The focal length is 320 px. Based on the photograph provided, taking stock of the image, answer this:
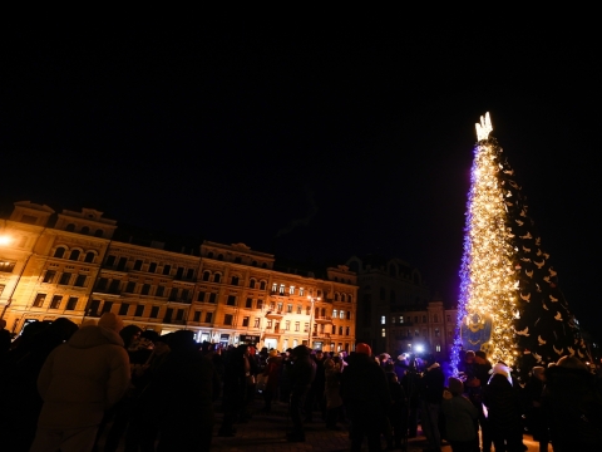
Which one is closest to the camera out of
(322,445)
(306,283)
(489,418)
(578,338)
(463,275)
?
(489,418)

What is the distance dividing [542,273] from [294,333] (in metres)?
38.8

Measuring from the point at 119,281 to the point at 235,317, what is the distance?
14.1m

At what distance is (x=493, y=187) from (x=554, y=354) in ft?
23.4

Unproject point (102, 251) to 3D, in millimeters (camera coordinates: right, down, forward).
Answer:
(-22940, 3048, 41194)

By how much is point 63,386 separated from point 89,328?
24.1 inches

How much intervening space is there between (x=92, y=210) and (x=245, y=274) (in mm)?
19629

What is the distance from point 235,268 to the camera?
46550 mm

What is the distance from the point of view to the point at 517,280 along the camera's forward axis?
11.6 m

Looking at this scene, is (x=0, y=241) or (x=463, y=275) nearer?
(x=463, y=275)

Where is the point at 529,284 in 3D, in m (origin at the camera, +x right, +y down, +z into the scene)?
(8.88, 2.27, 11.39)

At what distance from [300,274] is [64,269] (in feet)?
95.2

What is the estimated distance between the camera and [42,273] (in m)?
37.9

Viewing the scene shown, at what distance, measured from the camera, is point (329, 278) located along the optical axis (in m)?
53.9

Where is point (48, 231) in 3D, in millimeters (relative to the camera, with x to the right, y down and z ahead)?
(-27207, 638, 39110)

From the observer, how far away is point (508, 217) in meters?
12.8

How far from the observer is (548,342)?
1036 cm

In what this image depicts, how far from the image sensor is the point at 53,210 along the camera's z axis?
40702 mm

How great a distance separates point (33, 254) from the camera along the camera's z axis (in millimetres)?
37929

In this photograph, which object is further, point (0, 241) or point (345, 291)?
point (345, 291)

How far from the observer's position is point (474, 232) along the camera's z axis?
1373cm

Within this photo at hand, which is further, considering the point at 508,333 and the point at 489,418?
the point at 508,333

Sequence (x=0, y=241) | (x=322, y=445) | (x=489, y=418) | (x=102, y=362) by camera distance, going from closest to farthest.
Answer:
(x=102, y=362) → (x=489, y=418) → (x=322, y=445) → (x=0, y=241)
